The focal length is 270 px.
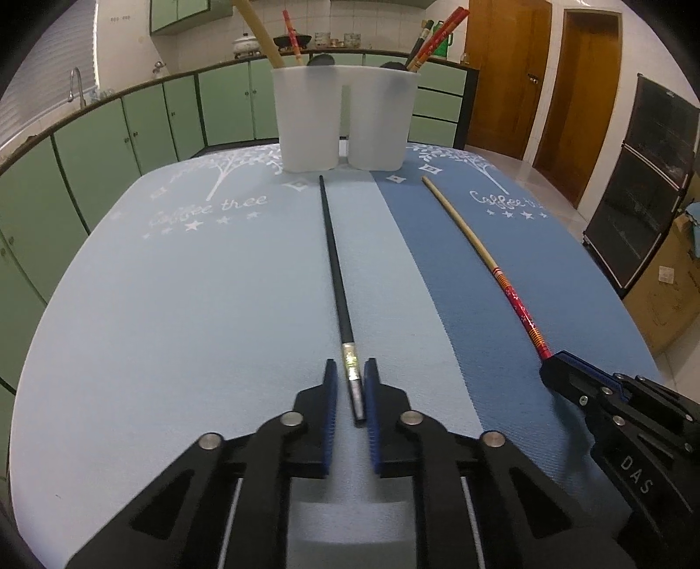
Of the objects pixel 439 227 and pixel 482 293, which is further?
pixel 439 227

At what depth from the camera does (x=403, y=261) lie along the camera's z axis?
18.1cm

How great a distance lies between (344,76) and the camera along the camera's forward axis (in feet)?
0.635

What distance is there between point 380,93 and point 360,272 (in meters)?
0.192

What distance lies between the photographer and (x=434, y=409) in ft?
0.377

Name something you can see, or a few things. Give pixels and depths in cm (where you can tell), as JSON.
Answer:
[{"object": "dark oven", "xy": [647, 183]}, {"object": "black chopstick", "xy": [335, 262], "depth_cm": 17.1}]

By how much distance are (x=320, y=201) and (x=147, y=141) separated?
5.600 ft

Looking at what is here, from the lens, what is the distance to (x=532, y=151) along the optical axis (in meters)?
2.022

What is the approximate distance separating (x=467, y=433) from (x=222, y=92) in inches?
93.19

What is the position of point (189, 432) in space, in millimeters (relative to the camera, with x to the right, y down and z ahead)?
(-77, 64, 99)

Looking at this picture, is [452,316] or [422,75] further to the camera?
[422,75]

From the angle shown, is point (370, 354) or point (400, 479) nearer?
point (400, 479)

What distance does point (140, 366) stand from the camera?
11.8 cm

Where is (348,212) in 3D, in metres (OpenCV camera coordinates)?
(-0.001, -0.072, 0.219)

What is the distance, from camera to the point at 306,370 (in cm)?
12.7

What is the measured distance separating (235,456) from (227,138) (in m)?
2.396

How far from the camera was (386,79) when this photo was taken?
19.6cm

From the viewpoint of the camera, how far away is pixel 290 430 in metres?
0.073
